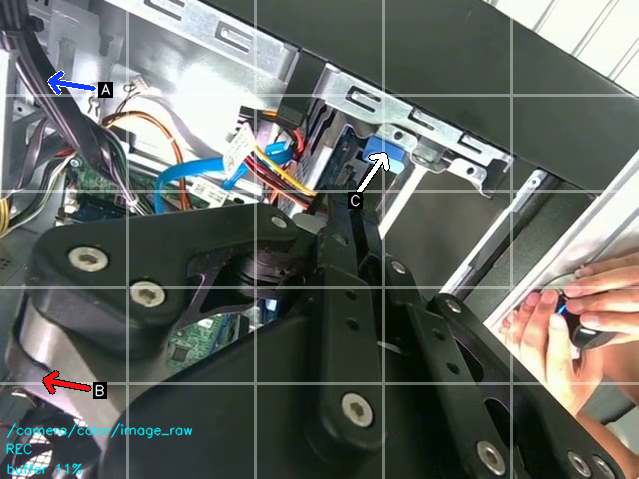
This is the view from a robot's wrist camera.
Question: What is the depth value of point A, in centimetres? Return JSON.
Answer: {"estimate_cm": 16.4}

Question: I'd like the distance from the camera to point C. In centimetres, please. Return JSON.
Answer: {"estimate_cm": 15.7}

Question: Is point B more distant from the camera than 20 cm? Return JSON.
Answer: {"estimate": false}

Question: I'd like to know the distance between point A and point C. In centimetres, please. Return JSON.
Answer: {"estimate_cm": 14.3}

